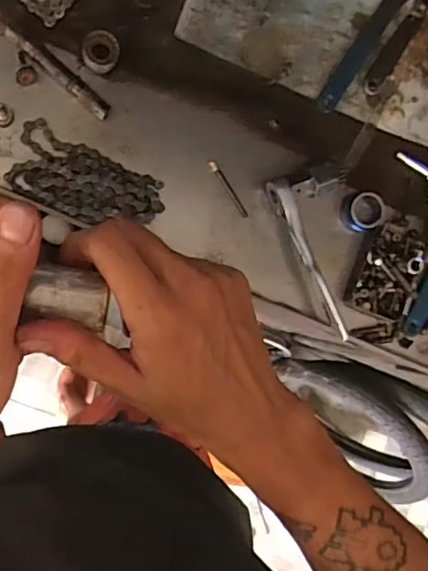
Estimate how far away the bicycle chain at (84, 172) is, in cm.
51.4
